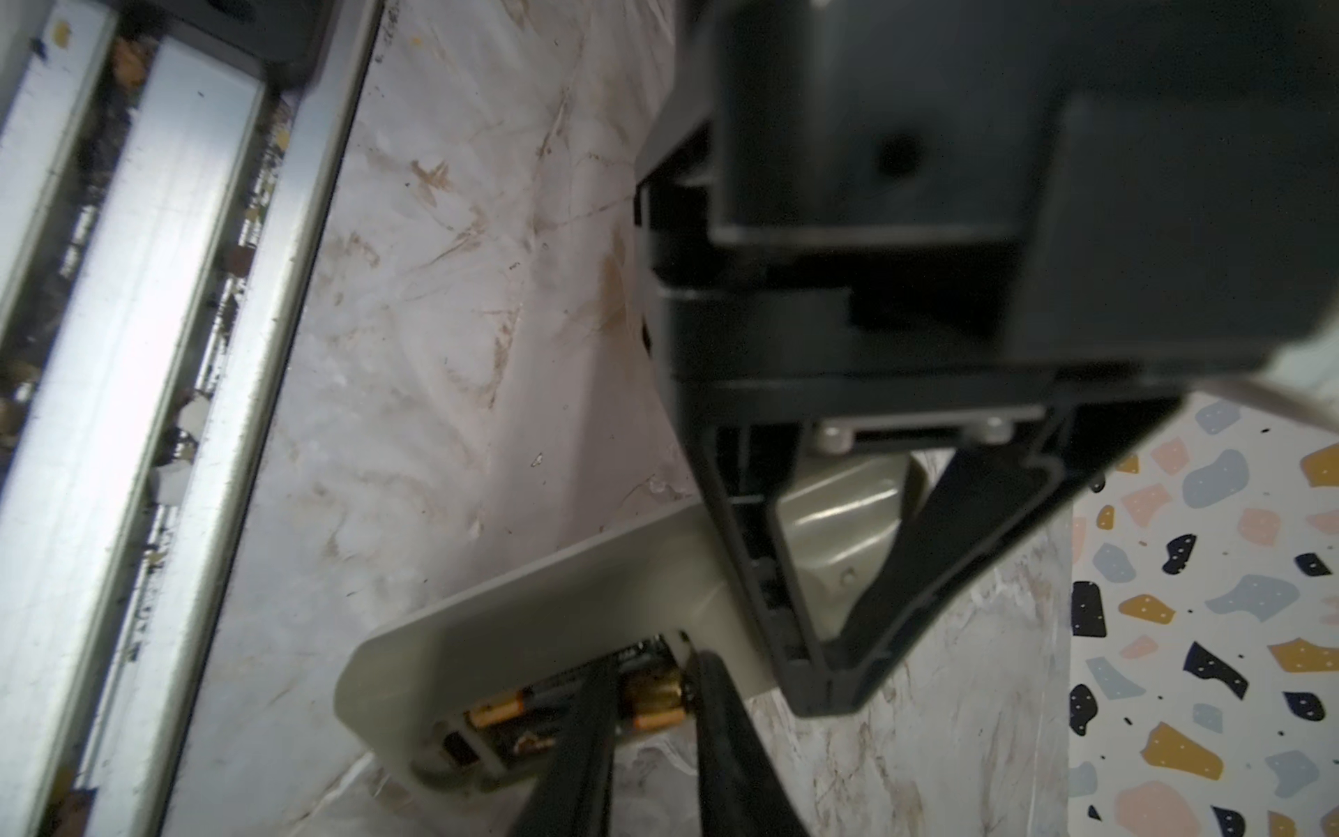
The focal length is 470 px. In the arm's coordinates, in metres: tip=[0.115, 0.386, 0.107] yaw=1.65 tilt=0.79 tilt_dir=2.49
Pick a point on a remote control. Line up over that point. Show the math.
Remote control: pixel (552, 601)
Where the gripper would land: (650, 680)
Error right in the image ≈ -0.018 m
Error up in the image ≈ 0.015 m
Image right, in the arm's axes = (cos(yaw), sin(yaw)) = (cos(1.65), sin(1.65)) = (-0.079, 0.997)
Image up, in the arm's axes = (-sin(yaw), cos(yaw)) = (-0.997, -0.079)
Move = error right × image right + error up × image up = -0.018 × (-0.079, 0.997) + 0.015 × (-0.997, -0.079) = (-0.014, -0.019) m
Target = tip + move = (0.115, 0.386) + (-0.014, -0.019) = (0.101, 0.367) m
Length of the move = √((-0.014)² + (-0.019)²) = 0.024 m
Already lined up (within 0.02 m)? 0.024 ≥ 0.02, so no
